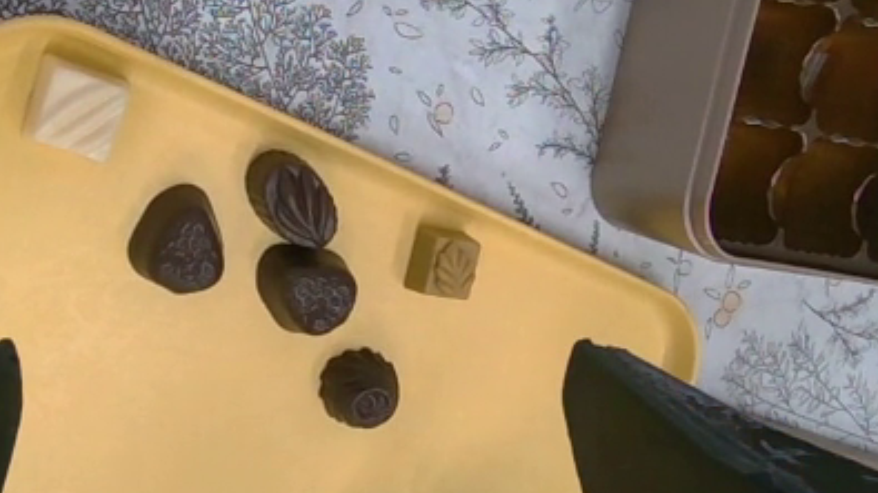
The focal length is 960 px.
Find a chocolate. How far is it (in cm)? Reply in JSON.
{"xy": [172, 238], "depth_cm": 29.9}
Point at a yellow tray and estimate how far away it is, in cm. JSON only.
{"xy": [192, 476], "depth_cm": 33.5}
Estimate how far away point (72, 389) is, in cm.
31.2
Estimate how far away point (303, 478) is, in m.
0.350
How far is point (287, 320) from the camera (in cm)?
32.3
